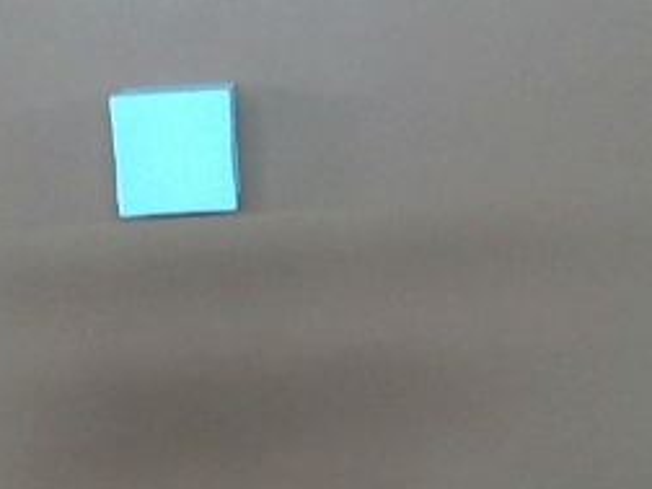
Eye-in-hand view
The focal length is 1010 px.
The estimated depth of the sky-blue block located at (172, 133) from the camera is 489mm.
The sky-blue block located at (172, 133) has a width of 59mm.
